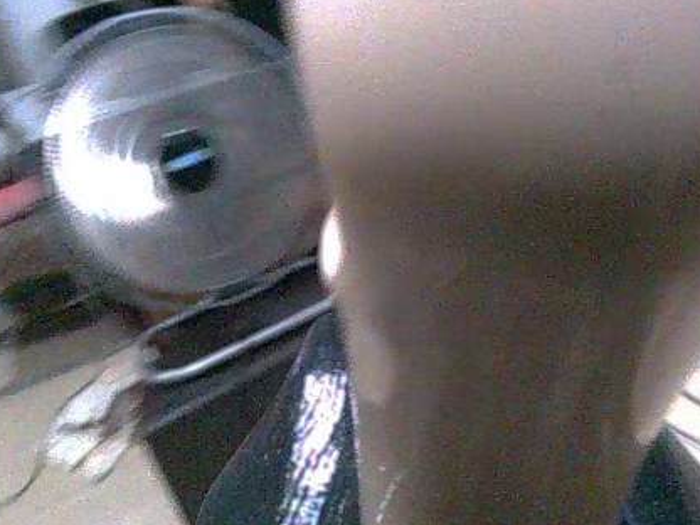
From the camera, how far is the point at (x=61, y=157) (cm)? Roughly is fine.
Maybe 98 centimetres.

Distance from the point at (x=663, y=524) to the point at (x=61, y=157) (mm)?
It's about 1025 millimetres.

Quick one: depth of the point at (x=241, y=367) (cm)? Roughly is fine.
Depth: 101 centimetres.

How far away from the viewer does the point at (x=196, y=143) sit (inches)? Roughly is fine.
Depth: 39 inches.

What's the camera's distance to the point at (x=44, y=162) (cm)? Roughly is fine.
That's 97 centimetres.

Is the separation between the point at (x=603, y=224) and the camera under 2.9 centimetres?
No.

